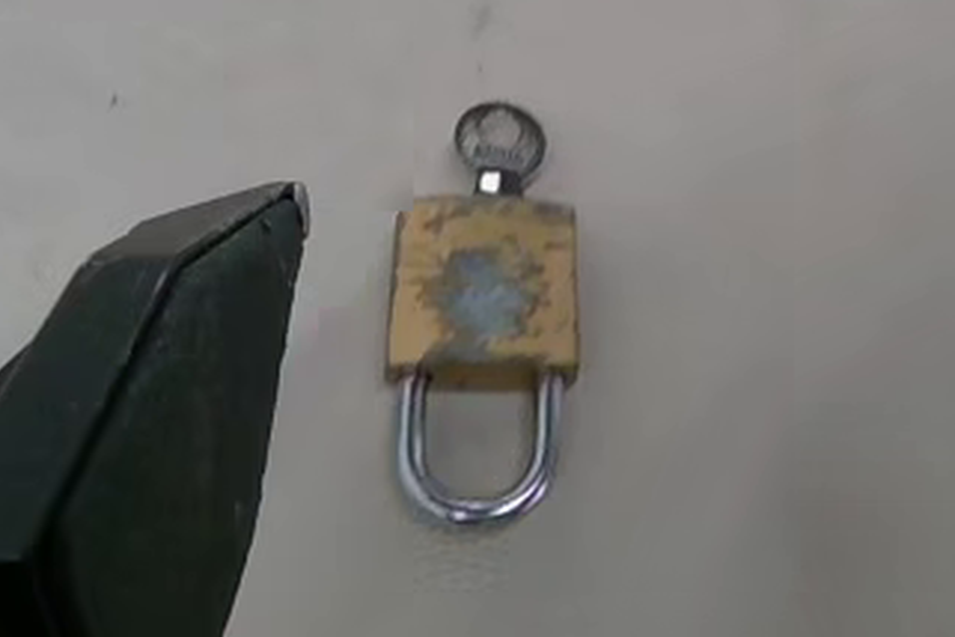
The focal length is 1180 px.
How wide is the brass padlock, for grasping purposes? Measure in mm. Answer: 22 mm
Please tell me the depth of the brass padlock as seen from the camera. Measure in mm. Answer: 145 mm
